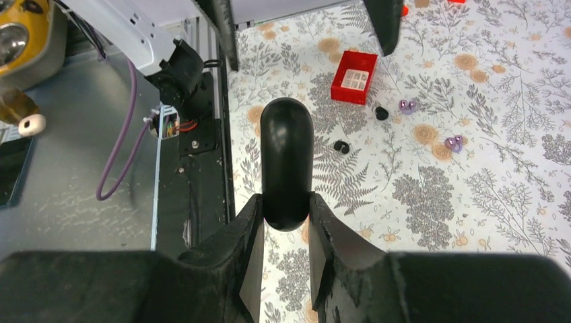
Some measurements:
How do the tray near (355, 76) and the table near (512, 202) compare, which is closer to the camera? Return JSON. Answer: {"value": "table"}
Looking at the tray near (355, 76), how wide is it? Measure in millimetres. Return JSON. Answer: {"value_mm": 66}
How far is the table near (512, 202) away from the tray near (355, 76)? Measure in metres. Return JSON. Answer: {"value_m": 0.332}
